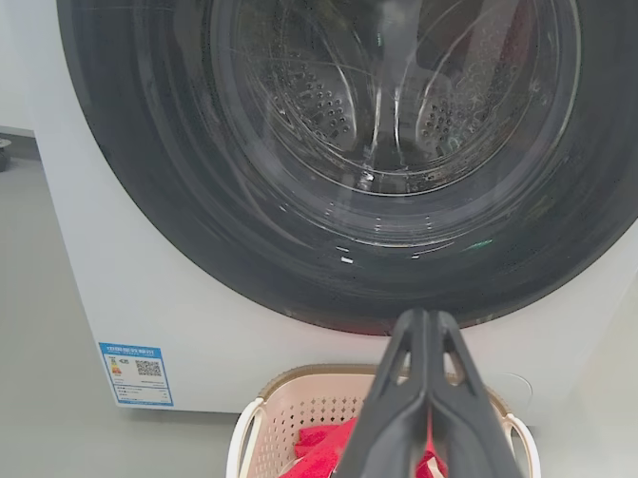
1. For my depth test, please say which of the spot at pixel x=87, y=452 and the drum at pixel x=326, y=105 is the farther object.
The spot at pixel x=87, y=452
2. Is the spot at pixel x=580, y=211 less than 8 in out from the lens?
No
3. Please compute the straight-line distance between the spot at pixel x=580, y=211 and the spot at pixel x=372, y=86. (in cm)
21.7 cm
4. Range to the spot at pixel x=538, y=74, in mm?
371 mm
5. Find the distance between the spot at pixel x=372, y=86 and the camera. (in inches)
16.8 in
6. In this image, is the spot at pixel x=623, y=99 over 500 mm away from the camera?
No
